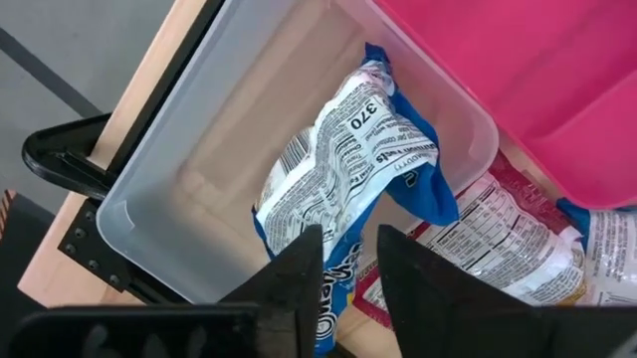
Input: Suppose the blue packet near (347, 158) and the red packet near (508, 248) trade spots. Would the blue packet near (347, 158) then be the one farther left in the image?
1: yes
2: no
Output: 2: no
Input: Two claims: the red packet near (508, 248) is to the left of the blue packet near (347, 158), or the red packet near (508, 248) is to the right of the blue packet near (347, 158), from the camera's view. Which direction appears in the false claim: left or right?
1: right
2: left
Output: 2: left
